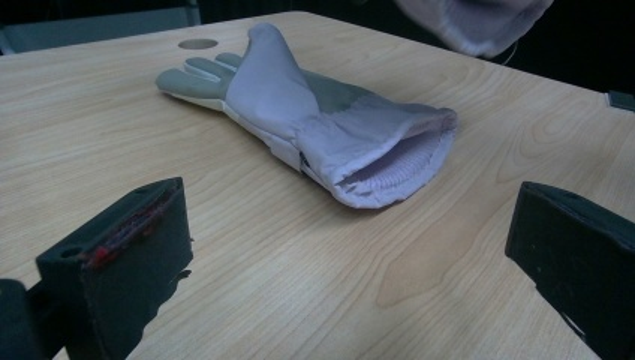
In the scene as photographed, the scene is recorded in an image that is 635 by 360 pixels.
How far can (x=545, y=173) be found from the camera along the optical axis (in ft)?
0.740

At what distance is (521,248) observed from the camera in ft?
0.279

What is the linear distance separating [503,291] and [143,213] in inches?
6.06

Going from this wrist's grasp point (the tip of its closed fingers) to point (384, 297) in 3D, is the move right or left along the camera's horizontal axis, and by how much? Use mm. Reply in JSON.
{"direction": "right", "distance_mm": 20}

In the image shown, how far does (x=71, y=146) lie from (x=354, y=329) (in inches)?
8.99

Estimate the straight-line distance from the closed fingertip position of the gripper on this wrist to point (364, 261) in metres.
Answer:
0.058

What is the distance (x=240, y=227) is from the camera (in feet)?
0.571

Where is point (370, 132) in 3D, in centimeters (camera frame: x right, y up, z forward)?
(3.2, 2.8, 19.5)

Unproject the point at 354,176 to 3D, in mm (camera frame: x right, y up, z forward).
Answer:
(20, 2, 179)

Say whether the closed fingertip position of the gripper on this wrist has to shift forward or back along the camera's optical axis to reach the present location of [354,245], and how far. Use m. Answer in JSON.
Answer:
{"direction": "forward", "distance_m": 0.055}

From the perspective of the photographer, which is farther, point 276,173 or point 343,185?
point 276,173

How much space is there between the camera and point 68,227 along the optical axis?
0.169 meters

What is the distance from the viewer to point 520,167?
0.755ft

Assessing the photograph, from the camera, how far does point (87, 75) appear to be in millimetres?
328

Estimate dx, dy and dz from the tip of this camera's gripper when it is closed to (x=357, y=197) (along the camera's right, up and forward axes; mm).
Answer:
(12, -2, 63)

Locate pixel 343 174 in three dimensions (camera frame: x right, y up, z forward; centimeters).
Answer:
(1.3, 0.3, 16.9)

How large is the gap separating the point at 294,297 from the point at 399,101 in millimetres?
226

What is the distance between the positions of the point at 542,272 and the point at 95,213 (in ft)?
0.665

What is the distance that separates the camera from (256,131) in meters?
0.220

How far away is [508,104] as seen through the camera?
31.3 centimetres

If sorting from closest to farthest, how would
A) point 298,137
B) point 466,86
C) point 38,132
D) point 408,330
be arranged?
1. point 408,330
2. point 298,137
3. point 38,132
4. point 466,86

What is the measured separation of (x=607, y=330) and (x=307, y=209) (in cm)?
13.9

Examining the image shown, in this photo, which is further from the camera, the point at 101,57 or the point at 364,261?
the point at 101,57

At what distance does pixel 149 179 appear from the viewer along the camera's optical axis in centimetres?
20.2

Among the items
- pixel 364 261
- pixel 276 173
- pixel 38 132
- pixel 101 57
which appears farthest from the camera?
pixel 101 57

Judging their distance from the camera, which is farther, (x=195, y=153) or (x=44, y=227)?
(x=195, y=153)

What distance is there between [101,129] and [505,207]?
11.37 inches
